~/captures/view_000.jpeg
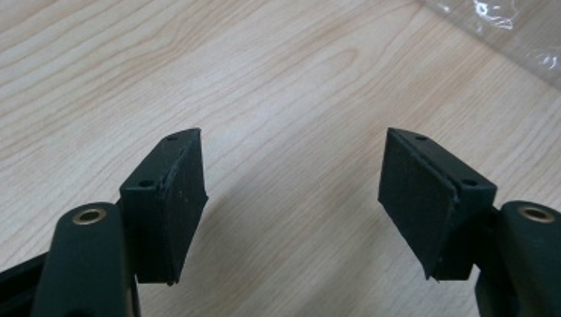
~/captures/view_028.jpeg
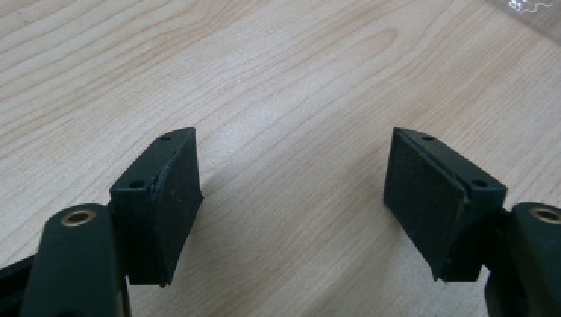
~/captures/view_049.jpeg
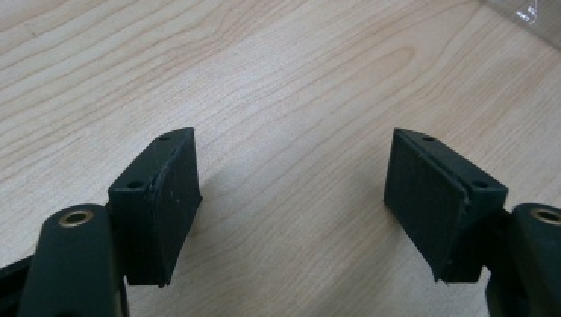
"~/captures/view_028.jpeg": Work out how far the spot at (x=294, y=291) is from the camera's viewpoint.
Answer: 9.2 cm
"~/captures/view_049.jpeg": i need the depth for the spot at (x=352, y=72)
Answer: 13.0 cm
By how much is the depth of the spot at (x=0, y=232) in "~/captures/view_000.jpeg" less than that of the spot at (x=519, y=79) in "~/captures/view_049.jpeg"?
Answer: 2.6 cm
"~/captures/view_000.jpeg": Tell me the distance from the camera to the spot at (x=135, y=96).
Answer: 13.1 cm
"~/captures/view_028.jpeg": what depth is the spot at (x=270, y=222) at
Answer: 10.1 cm
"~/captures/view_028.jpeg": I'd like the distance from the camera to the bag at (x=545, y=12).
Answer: 14.8 cm
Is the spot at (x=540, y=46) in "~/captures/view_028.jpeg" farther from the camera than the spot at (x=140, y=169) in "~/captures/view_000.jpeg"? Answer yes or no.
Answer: Yes
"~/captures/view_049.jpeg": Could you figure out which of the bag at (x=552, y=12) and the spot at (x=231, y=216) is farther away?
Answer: The bag at (x=552, y=12)
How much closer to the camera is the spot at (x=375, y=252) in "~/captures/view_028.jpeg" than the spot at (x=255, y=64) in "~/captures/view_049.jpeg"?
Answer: 3.1 cm
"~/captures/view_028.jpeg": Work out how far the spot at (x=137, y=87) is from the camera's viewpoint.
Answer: 12.3 cm
